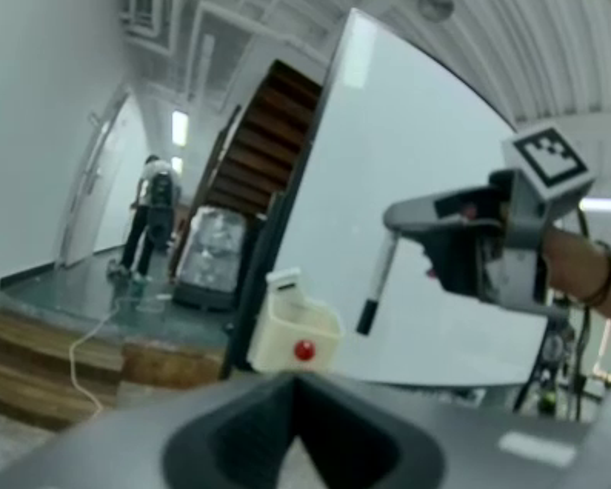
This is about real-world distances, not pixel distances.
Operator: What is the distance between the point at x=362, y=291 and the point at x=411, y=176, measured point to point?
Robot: 0.9 feet
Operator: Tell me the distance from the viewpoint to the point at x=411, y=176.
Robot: 1.6 feet
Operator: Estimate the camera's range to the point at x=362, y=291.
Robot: 1.5 feet
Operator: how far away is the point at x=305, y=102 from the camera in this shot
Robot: 7.4 feet
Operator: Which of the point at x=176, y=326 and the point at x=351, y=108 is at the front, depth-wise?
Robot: the point at x=351, y=108
